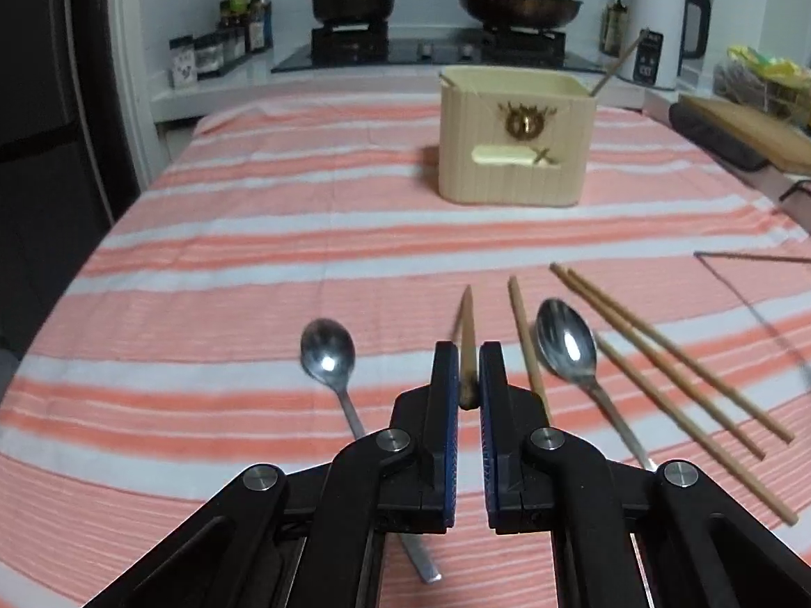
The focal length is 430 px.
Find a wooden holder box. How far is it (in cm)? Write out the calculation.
Position in the image: (516, 129)
Endpoints: (441, 133), (591, 138)
Size in the image = sqrt((591 - 441)**2 + (138 - 133)**2) = 150 px
Physical size ~ 15.5 cm
Distance = focal length * physical size / size in the image = 430 * 15.5 / 150 = 44.4 cm
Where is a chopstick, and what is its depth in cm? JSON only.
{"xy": [635, 320], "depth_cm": 31.1}
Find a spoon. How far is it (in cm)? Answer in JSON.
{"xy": [326, 342], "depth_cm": 25.6}
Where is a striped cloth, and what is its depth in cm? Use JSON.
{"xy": [160, 380], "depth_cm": 23.3}
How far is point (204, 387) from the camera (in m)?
0.237
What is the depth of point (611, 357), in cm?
27.9
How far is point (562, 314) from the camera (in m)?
0.284
